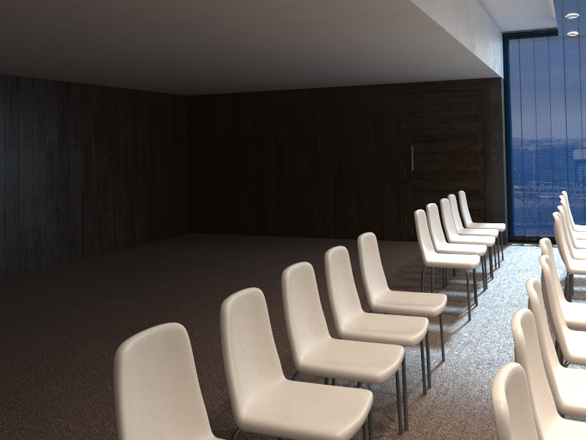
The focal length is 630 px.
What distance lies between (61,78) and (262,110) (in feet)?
11.5

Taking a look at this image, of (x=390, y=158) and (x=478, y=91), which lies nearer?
(x=478, y=91)

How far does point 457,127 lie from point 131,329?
5.87 meters

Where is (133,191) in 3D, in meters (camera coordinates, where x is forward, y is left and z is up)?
(9.98, 2.51, 0.46)

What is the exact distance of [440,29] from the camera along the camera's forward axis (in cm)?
504

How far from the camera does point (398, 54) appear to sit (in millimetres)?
6450

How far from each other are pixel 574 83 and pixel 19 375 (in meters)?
7.86

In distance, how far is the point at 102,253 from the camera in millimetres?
9431

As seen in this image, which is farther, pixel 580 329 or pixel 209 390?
pixel 580 329

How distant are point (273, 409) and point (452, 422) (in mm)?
1344

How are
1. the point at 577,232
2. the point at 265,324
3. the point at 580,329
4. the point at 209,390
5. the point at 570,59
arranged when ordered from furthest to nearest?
the point at 570,59
the point at 577,232
the point at 580,329
the point at 209,390
the point at 265,324

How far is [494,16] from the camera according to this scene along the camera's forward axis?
25.7ft

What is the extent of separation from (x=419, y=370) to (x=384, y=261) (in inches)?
154

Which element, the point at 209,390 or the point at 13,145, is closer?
the point at 209,390

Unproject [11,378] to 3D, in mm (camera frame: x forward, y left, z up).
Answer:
(4440, 1874, -1037)

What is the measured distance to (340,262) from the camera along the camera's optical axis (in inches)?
153

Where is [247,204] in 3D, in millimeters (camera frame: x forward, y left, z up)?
(10914, 775, 268)

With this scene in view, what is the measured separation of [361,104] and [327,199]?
165 cm

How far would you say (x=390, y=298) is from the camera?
4398 mm

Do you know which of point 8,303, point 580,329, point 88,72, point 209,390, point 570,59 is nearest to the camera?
point 209,390

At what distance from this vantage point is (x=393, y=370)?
10.1ft

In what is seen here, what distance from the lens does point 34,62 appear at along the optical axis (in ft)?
21.7

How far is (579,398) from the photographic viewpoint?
2.63 meters
